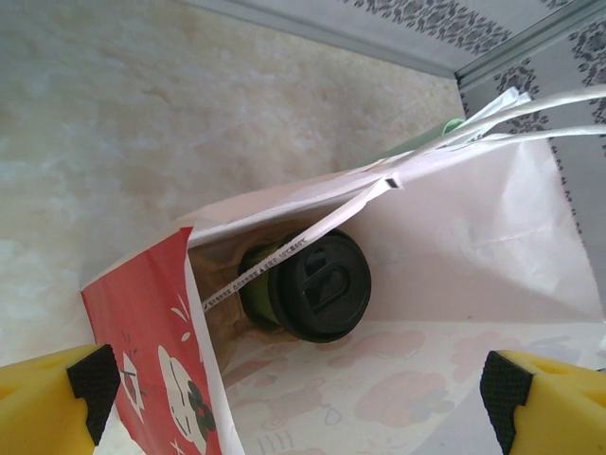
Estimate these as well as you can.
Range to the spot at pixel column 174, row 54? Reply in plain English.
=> The distance from the camera to the spot at pixel column 174, row 54 is 0.383 m.
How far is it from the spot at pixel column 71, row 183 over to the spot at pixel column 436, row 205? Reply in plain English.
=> The direct distance between the spot at pixel column 71, row 183 and the spot at pixel column 436, row 205 works out to 0.287 m.
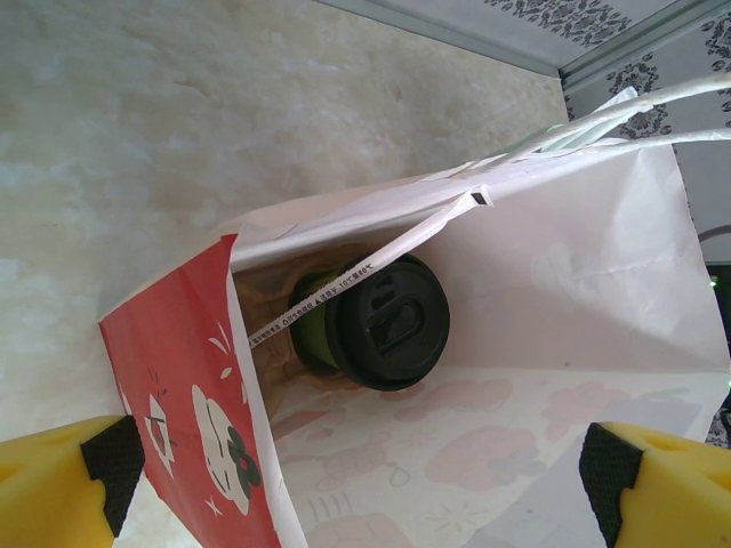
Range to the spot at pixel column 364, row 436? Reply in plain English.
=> The distance from the camera to the spot at pixel column 364, row 436 is 0.267 m.
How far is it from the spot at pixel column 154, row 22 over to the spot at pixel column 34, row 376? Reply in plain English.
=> The direct distance between the spot at pixel column 154, row 22 and the spot at pixel column 34, row 376 works out to 0.273 m.
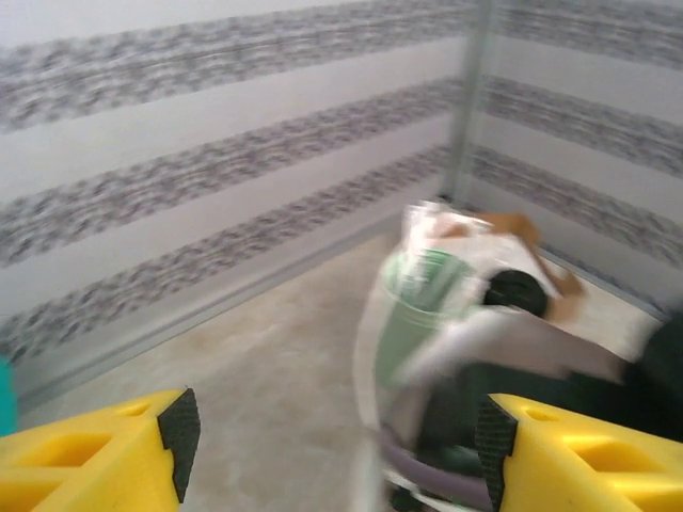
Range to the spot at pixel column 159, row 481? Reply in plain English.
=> The distance from the camera to the spot at pixel column 159, row 481 is 0.077 m.
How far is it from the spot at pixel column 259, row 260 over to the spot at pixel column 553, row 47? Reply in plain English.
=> The direct distance between the spot at pixel column 259, row 260 and the spot at pixel column 553, row 47 works out to 0.576 m.
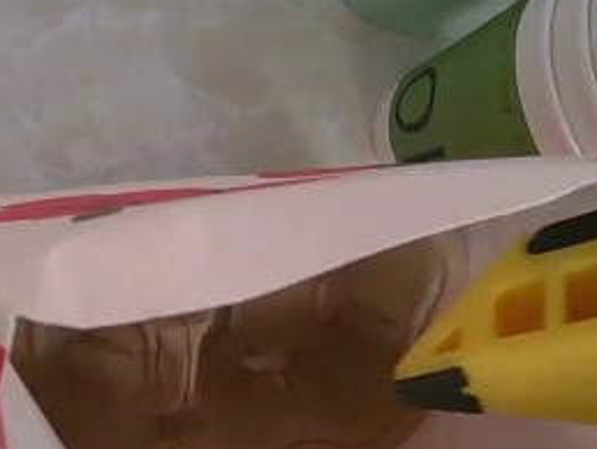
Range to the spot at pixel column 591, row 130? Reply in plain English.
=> The distance from the camera to the spot at pixel column 591, row 130 is 0.326 m.
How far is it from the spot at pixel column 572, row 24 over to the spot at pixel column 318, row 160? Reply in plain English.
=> The direct distance between the spot at pixel column 572, row 24 and the spot at pixel column 318, row 160 works out to 0.122 m.
